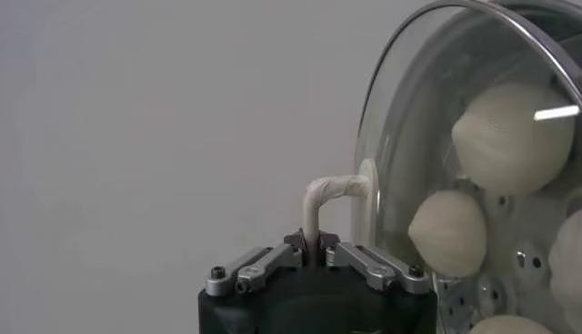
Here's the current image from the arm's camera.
How much distance separates the camera from the point at (228, 315) (centimeters)?
13.0
How much distance separates the camera from the point at (95, 271) (centimeters)?
51.4
How much distance separates the camera from the point at (17, 92) (centimeters)?
50.3
How much distance separates the camera from the point at (464, 280) (centimeters)?
27.4
How much distance separates the camera from the point at (442, 248) (centimeters)?
25.1
How much distance separates the camera from the point at (559, 173) (centimeters)?
19.7
distance from camera to the point at (484, 250) (centimeters)?
25.0
